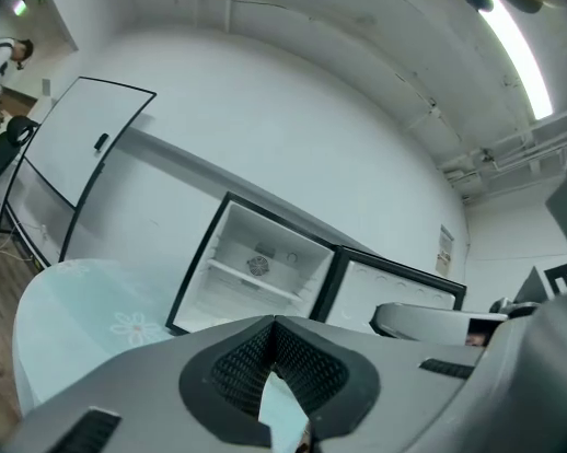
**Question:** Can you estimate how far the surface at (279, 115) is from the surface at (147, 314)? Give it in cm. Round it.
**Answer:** 141

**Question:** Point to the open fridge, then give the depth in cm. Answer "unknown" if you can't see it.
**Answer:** (257, 267), 64cm

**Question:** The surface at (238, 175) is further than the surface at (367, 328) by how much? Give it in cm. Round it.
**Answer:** 62

